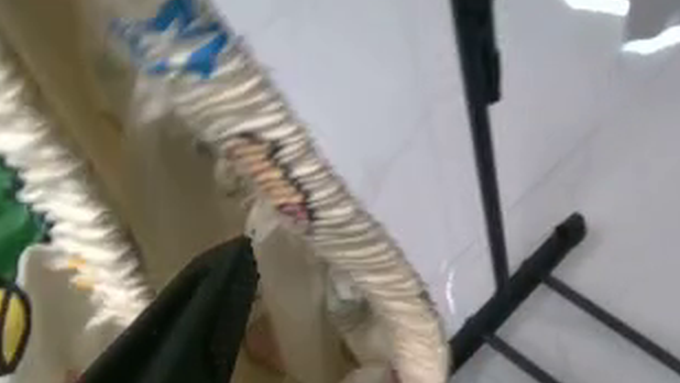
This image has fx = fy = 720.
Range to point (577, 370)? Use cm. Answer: 106.0 centimetres
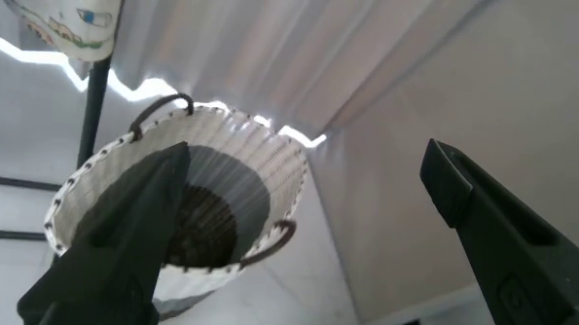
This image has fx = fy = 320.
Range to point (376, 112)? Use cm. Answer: 138.3 centimetres
